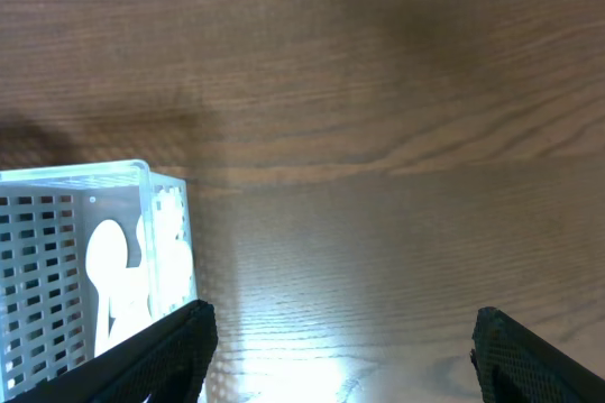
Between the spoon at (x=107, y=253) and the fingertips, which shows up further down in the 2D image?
The fingertips.
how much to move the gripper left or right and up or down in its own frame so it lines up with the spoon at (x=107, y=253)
Left by 22.3 cm; down by 11.6 cm.
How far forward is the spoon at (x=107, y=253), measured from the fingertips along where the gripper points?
Roughly 21.5 cm.
